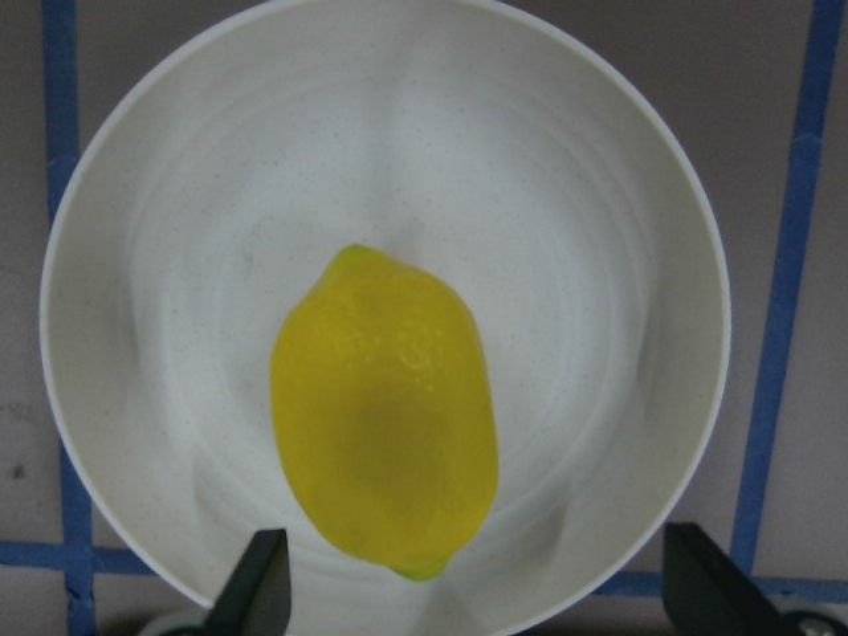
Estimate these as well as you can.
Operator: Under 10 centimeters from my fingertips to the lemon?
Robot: Yep.
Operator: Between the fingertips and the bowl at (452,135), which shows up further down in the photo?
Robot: The fingertips.
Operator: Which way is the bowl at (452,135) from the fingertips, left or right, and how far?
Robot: Left by 0.4 centimeters.
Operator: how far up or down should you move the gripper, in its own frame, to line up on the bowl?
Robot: Up by 11.0 centimeters.
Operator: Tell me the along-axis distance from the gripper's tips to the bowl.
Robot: 4.1 centimeters.
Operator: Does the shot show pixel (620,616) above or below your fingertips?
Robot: Below.
